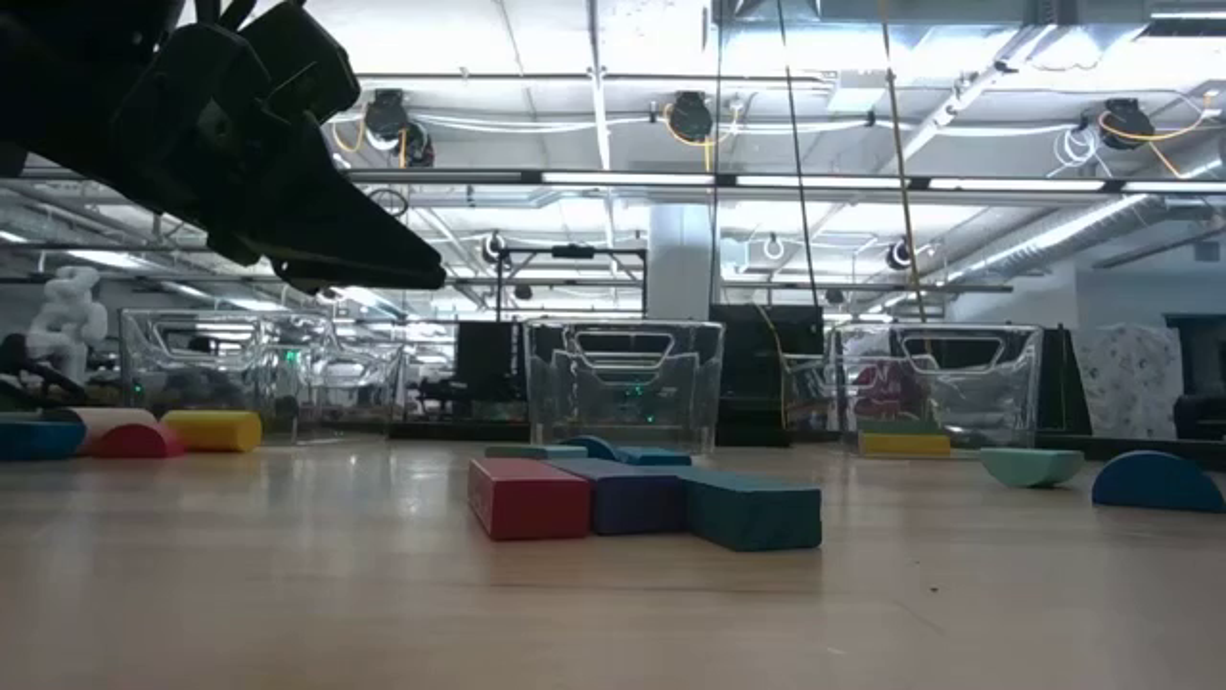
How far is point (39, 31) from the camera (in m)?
0.263
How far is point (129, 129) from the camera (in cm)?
19.8
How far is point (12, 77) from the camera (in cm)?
25.5
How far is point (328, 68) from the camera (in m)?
0.298
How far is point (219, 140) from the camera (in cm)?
22.8
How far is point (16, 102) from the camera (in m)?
0.257
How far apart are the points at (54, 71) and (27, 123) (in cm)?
2.5
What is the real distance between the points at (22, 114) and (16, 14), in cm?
4.6
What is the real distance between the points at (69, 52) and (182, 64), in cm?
11.0
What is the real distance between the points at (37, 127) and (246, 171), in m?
0.100
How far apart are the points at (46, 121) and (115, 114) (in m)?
0.101
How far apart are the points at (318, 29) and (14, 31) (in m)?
0.118
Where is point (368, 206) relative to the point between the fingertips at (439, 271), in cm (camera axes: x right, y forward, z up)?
-2.3, -2.9, 2.5
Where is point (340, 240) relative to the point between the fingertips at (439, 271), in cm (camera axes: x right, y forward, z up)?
-3.3, -3.4, 0.9
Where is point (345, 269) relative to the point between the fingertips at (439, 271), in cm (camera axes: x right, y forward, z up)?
-5.0, 1.0, 0.2
